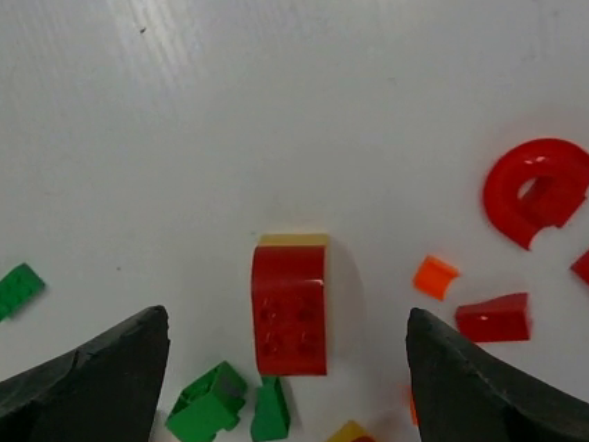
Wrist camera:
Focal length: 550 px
If you tore the picture into two strips with a vertical tear separating the red brick located at (291, 311) from the red arch, which strip would the red arch be on, the left or right strip?
=> right
From the camera's view, which way should the red brick located at (291, 311) be slid if it is meant to get closer to the red arch sideways: left or right?
=> right
